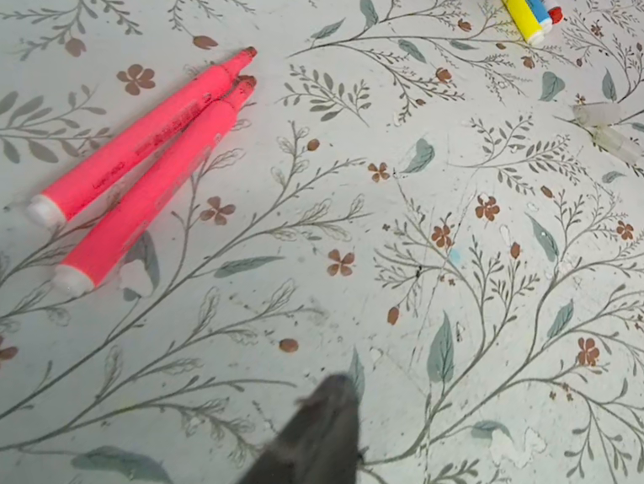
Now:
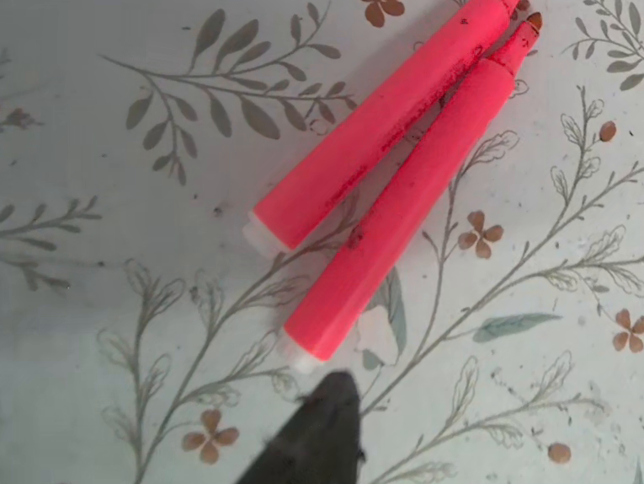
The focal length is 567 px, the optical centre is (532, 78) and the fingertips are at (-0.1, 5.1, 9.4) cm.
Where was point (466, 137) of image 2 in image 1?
[201, 149]
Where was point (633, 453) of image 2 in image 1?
[349, 341]
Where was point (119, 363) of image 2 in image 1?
out of view
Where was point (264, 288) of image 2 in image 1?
[43, 254]
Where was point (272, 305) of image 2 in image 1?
[48, 264]
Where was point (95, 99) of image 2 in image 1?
out of view
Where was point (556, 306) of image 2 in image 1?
[280, 251]
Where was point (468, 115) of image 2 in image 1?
[201, 135]
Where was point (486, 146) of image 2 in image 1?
[221, 158]
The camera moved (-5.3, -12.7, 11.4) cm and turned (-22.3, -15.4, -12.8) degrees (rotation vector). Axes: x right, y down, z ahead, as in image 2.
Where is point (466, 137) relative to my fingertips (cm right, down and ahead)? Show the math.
Same point in image 1: (201, 149)
Lens distortion: small
Without the rotation = (201, 149) rotated by (22.3, 15.4, 12.8) degrees = (388, -126)
Disparity in y = -126 − 137 = -263 px
Pixels from centre = -126 − 78 = -204 px
Depth = (focal length × move down − pixels from centre × move ahead) / disparity = (567 × (-12.7) − (-204) × 11.4) / (-263) = (-7200.9 − (-2325.6)) / (-263) = -4875.3 / (-263) = 18.5 cm
Right of the camera = (x − centre x) × depth / focal length = (466 − 532) × 18.5 / 567 = -2.2 cm
Down from the camera = (y − centre y) × depth / focal length = (137 − 78) × 18.5 / 567 = 1.9 cm
From the fingertips = (right, down, depth) − fingertips = (-2.2, 1.9, 18.5) − (-0.1, 5.1, 9.4) = (-2.1, -3.2, 9.1) cm
Between the fingers? no
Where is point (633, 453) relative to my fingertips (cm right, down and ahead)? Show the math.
Same point in image 1: (349, 341)
Lens distortion: small
Without the rotation = (349, 341) rotated by (22.3, 15.4, 12.8) degrees = (493, 73)
Disparity in y = 73 − 453 = -380 px
Pixels from centre = 73 − 78 = -5 px
Depth = (focal length × move down − pixels from centre × move ahead) / disparity = (567 × (-12.7) − (-5) × 11.4) / (-380) = (-7200.9 − (-57)) / (-380) = -7143.9 / (-380) = 18.8 cm
Right of the camera ≈ 3.4 cm
Down from the camera ≈ 11.6 cm
From the fingertips = (right, down, depth) − fingertips = (3.4, 11.6, 18.8) − (-0.1, 5.1, 9.4) = (3.5, 6.5, 9.4) cm
Between the fingers? no
